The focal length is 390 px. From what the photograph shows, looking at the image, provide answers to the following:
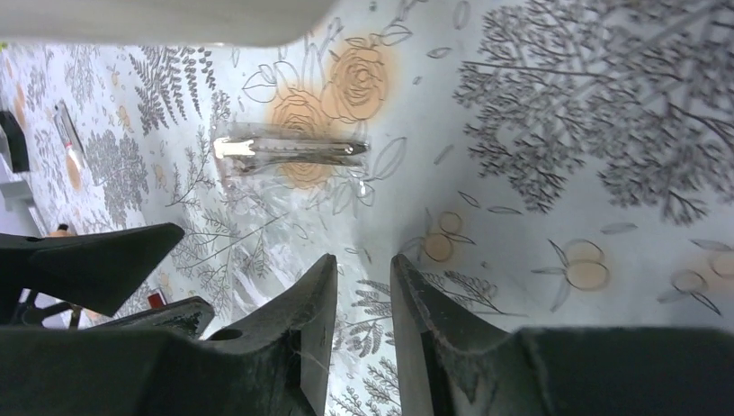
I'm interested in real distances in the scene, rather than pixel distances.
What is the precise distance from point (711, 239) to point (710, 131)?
2.5 centimetres

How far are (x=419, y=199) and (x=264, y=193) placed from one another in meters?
0.092

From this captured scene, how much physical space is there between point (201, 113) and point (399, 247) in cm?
14.4

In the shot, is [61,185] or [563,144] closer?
[563,144]

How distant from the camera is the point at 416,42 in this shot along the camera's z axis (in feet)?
0.417

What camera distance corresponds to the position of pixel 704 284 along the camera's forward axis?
0.306 feet

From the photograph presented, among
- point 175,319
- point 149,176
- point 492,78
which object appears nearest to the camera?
point 492,78

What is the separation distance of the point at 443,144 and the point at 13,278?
0.252 metres

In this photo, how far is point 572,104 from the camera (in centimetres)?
10.3

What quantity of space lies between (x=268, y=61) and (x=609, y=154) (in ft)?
0.459

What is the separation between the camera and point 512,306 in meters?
0.126

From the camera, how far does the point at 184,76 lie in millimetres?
222

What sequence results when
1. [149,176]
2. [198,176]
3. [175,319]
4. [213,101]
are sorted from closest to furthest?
[175,319]
[213,101]
[198,176]
[149,176]

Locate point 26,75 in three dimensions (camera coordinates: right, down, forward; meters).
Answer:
(-0.381, -0.148, 0.432)

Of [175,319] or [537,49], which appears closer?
[537,49]

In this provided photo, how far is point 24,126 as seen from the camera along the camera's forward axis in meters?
0.497

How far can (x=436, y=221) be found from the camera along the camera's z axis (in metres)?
0.138

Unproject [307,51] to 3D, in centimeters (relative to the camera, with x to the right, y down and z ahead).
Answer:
(-2.4, -6.3, 15.9)

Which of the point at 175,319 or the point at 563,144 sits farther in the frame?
the point at 175,319

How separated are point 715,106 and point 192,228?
26.4 cm

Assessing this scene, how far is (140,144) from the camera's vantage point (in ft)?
0.925

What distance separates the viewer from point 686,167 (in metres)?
0.091

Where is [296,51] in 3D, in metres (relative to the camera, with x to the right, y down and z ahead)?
(-0.029, -0.065, 0.162)
